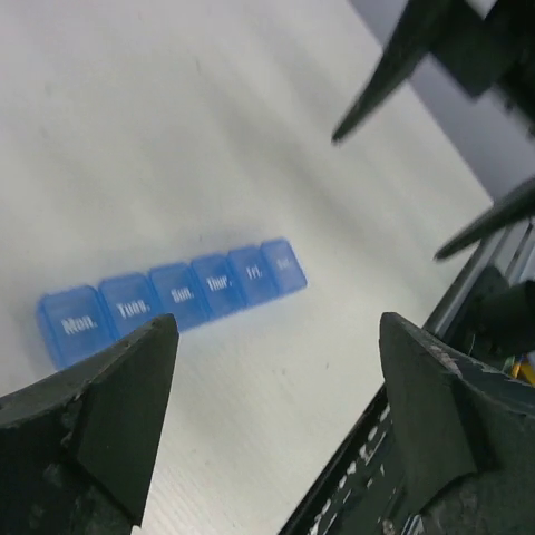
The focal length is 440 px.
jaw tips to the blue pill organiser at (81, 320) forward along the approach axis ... 0.035m
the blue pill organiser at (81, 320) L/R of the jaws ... Left
